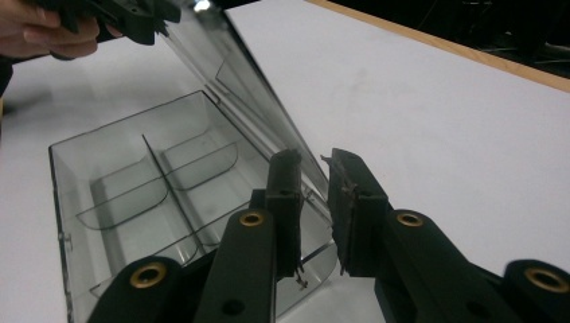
point <187, 225> range from camera (cm)	20
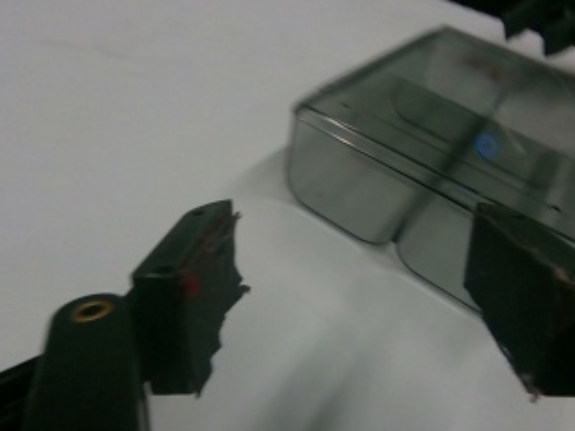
point <85, 364> range from camera (cm)	6
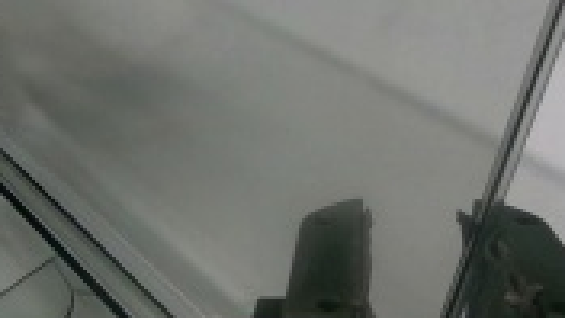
point <4, 242> range from camera (cm)	24
